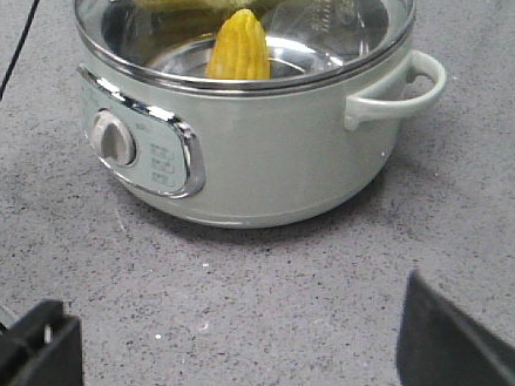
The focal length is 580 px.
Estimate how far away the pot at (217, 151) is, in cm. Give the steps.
True size ~ 23.7 cm
Edge pixels: (80, 96), (442, 65)
Size in pixels = sqrt((442 - 80)**2 + (96 - 65)**2) = 363 px
Depth = focal length * true size / size in pixels = 580 * 23.7 / 363 = 37.9 cm
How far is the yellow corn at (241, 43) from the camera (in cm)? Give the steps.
True size ~ 4.0 cm
Edge pixels: (215, 43), (265, 43)
Size in pixels = 265 - 215 = 50 px
Depth = focal length * true size / size in pixels = 580 * 4.0 / 50 = 46.4 cm
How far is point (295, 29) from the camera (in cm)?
49.6
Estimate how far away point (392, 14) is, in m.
0.391
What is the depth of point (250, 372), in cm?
35.0
